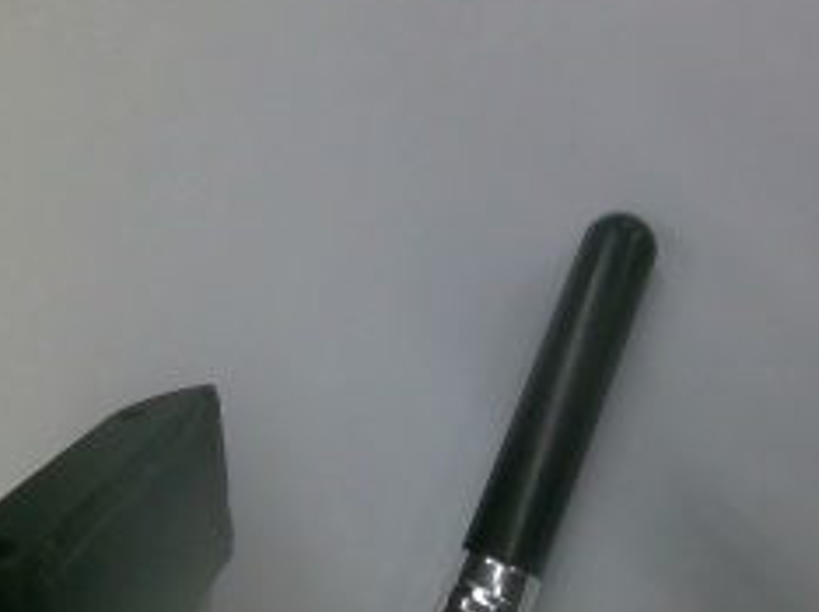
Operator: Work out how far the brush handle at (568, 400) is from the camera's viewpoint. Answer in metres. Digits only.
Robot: 0.151
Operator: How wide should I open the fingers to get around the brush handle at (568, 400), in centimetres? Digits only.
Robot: 1.5
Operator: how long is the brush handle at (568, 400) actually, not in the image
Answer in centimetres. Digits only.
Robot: 7.4
